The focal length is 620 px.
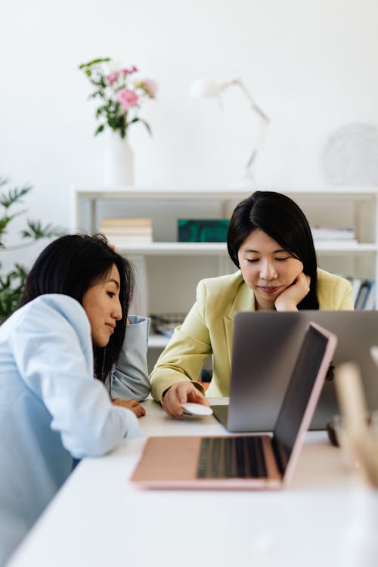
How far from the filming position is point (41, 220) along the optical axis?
3.07m

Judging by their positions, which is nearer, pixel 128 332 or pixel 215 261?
pixel 128 332

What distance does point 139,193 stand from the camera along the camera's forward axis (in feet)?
9.15

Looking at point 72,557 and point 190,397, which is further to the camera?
point 190,397

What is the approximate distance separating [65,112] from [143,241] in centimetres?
81

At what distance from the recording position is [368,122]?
10.0 feet

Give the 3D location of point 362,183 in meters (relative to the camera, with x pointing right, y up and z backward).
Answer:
(0.86, 0.49, -3.05)

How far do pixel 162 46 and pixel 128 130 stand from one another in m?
0.45

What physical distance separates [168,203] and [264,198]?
60.4 inches

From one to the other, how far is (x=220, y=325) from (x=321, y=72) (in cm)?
188

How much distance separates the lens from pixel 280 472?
887 millimetres

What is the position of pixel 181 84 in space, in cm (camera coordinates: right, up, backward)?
(-4, 98, -304)

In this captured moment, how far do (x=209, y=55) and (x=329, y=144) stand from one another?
0.74m

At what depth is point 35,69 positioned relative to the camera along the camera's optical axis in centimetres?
306

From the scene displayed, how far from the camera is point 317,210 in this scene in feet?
10.2

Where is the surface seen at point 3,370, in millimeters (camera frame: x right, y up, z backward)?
(-342, -160, -1139)

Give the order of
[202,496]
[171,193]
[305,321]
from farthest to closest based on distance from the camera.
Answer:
[171,193], [305,321], [202,496]

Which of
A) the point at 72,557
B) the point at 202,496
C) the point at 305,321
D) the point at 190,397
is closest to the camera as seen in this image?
the point at 72,557

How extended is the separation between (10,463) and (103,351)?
41cm

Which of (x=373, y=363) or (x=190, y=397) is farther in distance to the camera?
(x=190, y=397)

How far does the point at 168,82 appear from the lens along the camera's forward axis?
3041 millimetres

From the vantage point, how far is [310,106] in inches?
120

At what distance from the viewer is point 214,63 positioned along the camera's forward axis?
3043 mm
